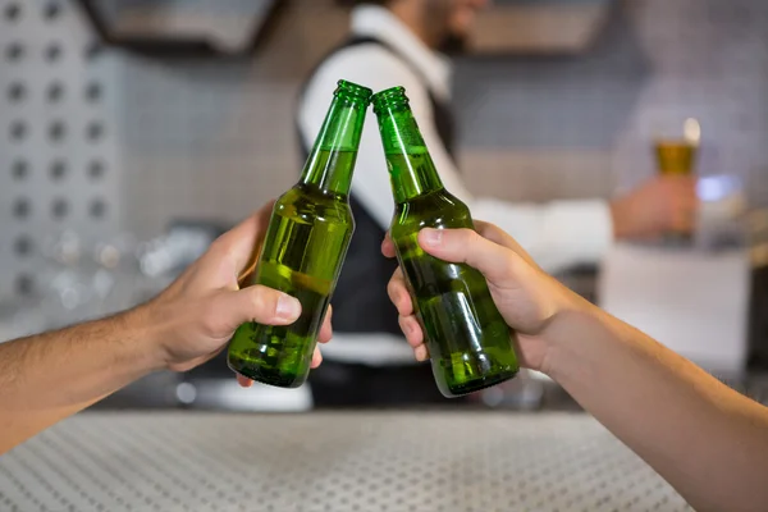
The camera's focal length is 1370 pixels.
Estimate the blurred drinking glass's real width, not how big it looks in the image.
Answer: 0.06 m
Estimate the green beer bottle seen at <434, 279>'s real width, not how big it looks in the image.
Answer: 0.06 m
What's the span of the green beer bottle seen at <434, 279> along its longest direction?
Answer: 0.24 m
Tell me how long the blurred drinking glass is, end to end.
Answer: 0.18 m
